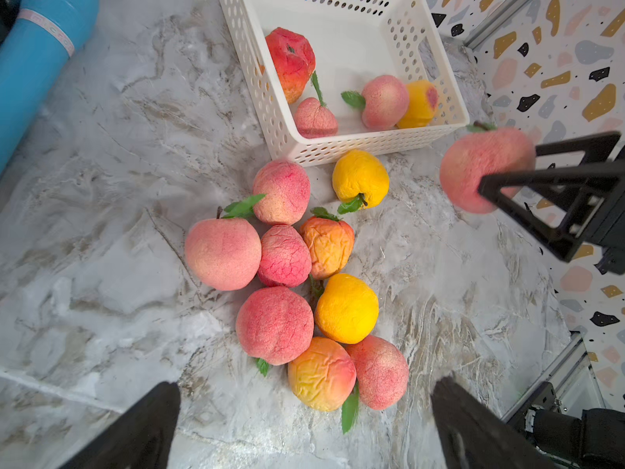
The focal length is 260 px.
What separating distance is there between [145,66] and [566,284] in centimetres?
91.5

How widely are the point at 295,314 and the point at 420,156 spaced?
1.263 feet

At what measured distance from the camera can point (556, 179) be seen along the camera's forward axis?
7.39 inches

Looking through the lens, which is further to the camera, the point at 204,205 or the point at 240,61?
the point at 240,61

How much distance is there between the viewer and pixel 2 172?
0.703 ft

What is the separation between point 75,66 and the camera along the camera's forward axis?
0.848ft

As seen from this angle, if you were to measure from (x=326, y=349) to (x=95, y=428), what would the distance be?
0.663 ft

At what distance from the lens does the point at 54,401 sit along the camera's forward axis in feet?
0.647

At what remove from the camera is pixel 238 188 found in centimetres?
31.0

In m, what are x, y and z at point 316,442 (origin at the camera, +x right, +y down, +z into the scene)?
(0.005, 0.217, 0.287)

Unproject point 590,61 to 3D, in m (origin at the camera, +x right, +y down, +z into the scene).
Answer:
(0.568, -0.330, 0.567)

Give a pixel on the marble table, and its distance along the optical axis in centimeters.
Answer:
[78,285], 22.1 centimeters

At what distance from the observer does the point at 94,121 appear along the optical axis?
25.5 centimetres

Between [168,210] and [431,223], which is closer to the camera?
[168,210]

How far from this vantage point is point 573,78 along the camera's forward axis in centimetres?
58.9

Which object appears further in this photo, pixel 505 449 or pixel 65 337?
pixel 65 337

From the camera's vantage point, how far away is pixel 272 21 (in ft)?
1.272

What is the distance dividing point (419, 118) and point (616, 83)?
455 mm
